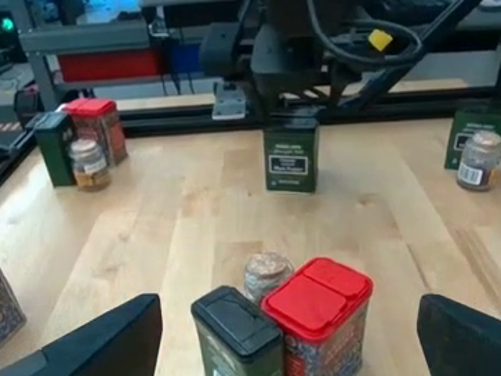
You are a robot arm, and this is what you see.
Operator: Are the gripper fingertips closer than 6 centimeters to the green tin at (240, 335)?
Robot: Nope.
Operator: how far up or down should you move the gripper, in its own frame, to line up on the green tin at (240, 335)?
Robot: Down: 8.0 centimeters.
